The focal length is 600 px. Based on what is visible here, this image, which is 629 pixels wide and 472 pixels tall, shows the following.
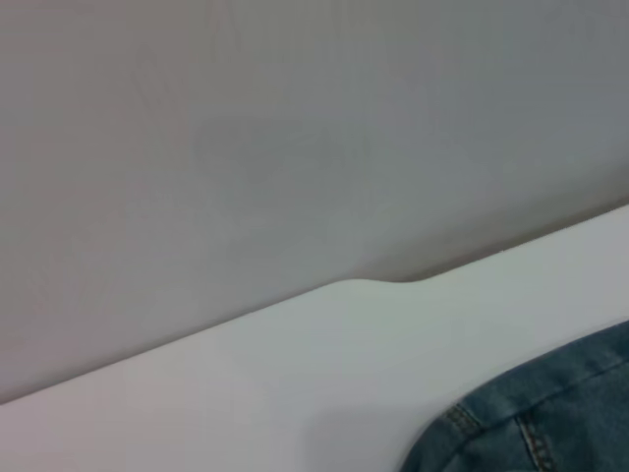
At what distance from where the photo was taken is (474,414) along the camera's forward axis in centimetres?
34.1

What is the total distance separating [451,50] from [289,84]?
86mm

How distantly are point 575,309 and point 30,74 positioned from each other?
1.078 feet

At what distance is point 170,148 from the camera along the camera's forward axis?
0.962 ft

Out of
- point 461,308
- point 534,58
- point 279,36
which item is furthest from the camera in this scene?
point 461,308

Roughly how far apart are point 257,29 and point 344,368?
0.692 feet

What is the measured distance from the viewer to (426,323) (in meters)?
0.387

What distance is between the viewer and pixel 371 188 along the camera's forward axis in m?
0.361

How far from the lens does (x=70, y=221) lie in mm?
307

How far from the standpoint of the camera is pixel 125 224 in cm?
32.0

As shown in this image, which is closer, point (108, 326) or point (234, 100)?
point (234, 100)

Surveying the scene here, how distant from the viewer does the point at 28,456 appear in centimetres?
37.6

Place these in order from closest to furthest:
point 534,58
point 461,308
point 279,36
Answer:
1. point 279,36
2. point 534,58
3. point 461,308

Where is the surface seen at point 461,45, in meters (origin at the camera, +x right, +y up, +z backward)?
(0.078, 0.098, -0.305)

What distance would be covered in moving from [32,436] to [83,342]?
0.068 metres

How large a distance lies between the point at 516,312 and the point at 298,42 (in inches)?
8.73

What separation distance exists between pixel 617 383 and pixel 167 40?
295 mm

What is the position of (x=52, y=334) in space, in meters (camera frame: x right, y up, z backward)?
(-0.155, -0.059, -0.368)

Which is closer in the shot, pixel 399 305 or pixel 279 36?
pixel 279 36

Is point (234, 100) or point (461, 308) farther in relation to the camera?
point (461, 308)

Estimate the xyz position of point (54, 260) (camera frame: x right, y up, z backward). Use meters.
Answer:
(-0.135, -0.011, -0.323)

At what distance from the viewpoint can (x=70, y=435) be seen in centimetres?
38.0

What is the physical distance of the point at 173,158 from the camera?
29.8 centimetres
